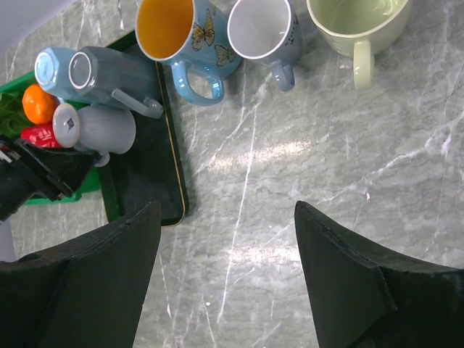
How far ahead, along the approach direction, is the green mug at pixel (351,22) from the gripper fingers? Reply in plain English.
In the gripper's forward direction, the gap from the tips to the green mug at pixel (351,22) measures 10.1 inches.

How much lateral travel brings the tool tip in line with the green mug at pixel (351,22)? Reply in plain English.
Laterally, the green mug at pixel (351,22) lies away from the gripper tips by 5.2 inches right.

